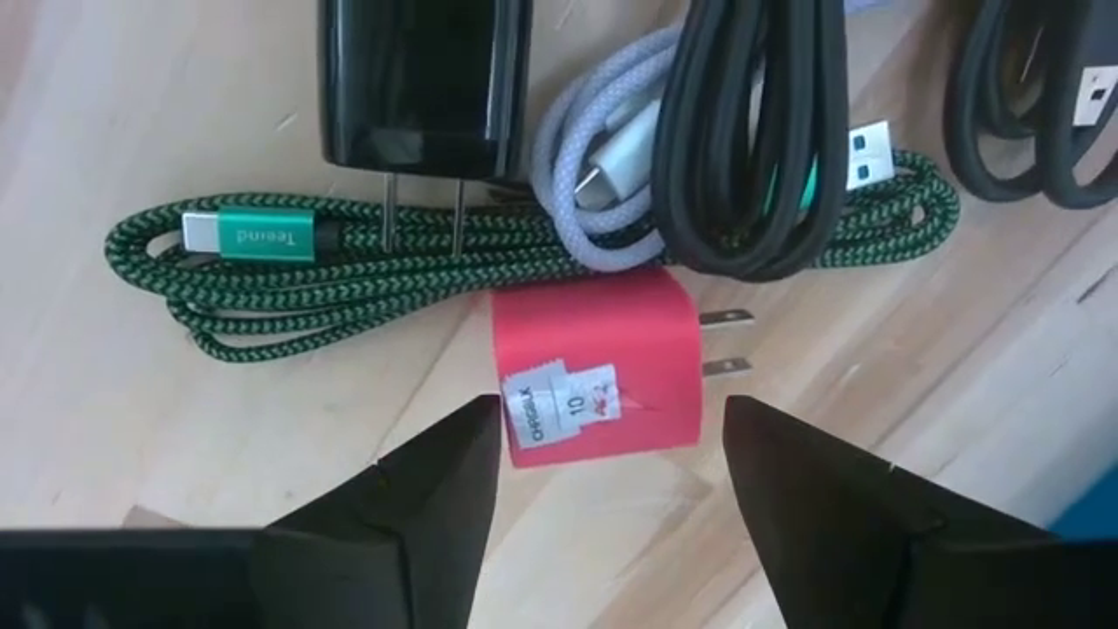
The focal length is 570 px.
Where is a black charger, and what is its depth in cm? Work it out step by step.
Pixel: (425, 58)
Endpoints: (322, 127), (521, 127)
Size in the image = 521 - 322 = 199 px
Physical size ~ 3.1 cm
Distance from the camera = focal length * physical size / size in the image = 570 * 3.1 / 199 = 8.9 cm
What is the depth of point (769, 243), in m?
0.093
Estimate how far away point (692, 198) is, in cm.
9.7
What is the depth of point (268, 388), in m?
0.133
